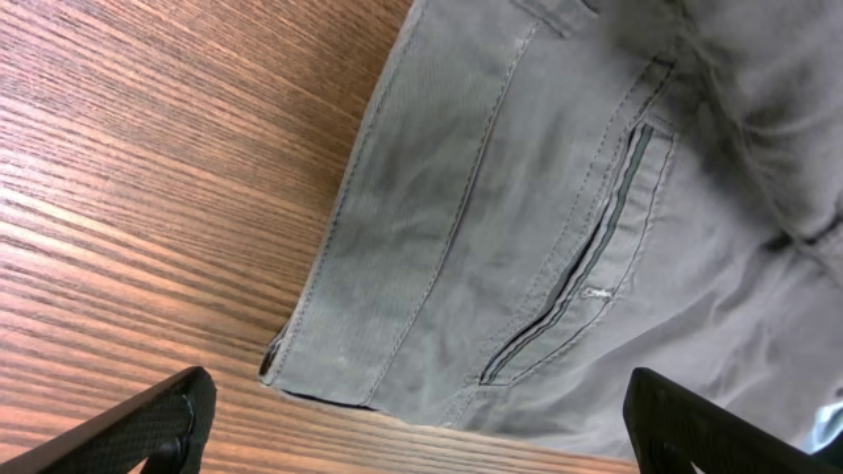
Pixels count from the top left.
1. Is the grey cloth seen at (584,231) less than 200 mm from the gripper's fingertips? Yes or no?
yes
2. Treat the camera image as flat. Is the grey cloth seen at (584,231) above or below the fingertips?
above
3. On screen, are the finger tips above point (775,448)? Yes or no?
yes
